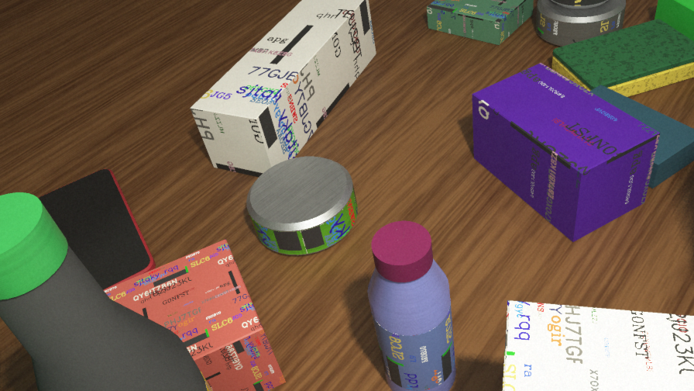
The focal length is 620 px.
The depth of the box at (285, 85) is 53.1 centimetres.
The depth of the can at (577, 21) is 60.1 centimetres.
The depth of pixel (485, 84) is 60.4 centimetres.
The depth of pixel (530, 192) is 46.5 centimetres.
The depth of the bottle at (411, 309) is 31.3 centimetres.
